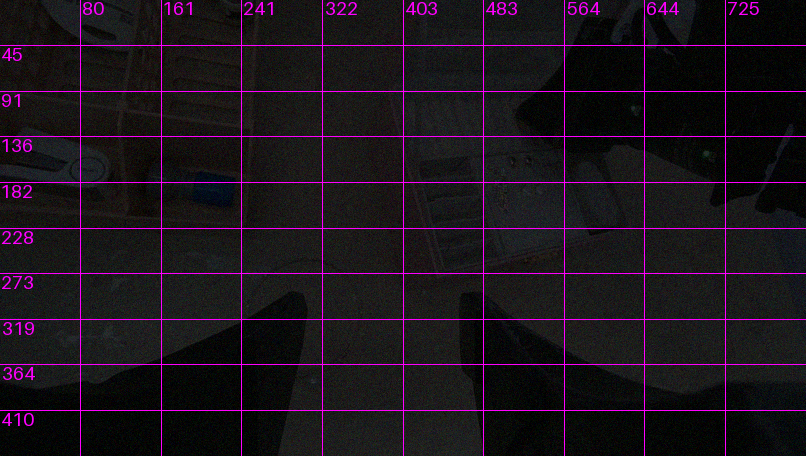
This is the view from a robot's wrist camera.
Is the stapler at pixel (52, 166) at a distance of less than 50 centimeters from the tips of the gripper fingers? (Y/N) Y
